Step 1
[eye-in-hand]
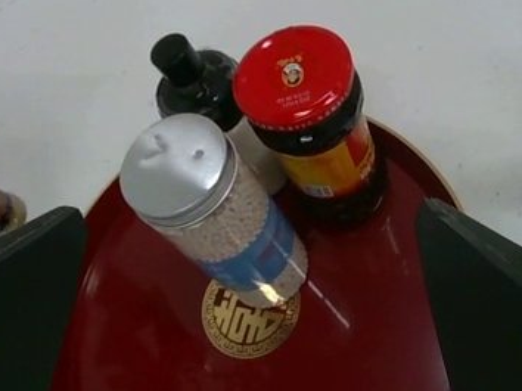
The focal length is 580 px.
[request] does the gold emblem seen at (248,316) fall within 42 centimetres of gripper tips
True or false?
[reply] True.
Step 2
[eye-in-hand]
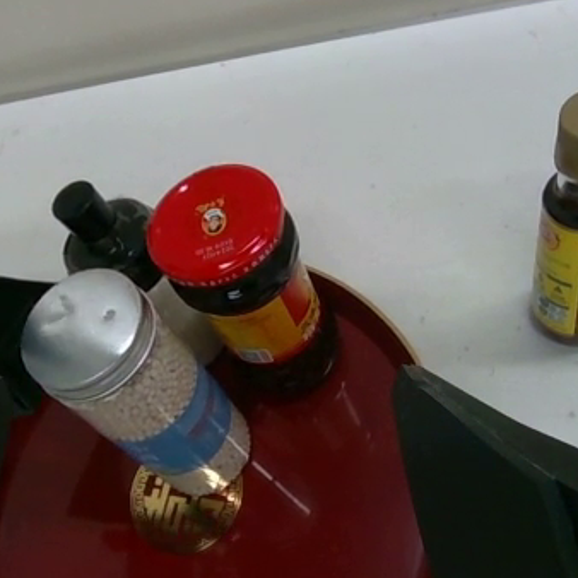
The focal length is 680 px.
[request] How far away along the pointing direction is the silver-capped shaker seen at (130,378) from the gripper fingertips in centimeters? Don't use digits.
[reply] Seven centimetres.
